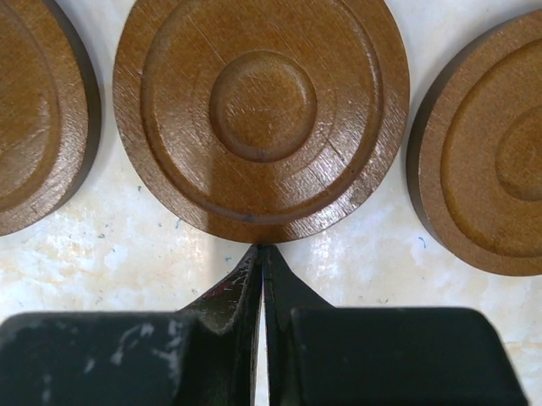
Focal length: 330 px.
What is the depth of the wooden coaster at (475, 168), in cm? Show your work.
Actual span ≈ 9.2 cm
Edge pixels: (474, 41), (474, 266)
Span in pixels = 266 - 41 = 225 px
Distance = focal length × actual span / span in pixels = 330 × 9.2 / 225 = 13.5 cm
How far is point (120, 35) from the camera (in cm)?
12.2
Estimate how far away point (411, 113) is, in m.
0.136
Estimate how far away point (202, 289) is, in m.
0.156
